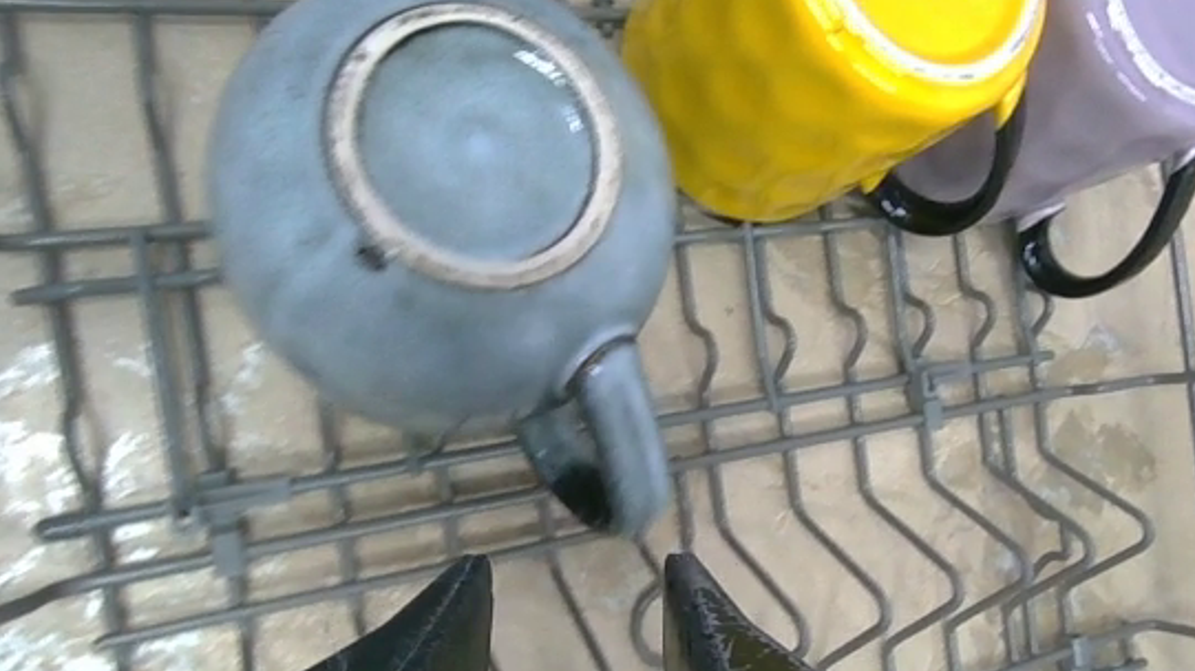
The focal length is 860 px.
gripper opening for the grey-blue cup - 88 mm.
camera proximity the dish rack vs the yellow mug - The yellow mug.
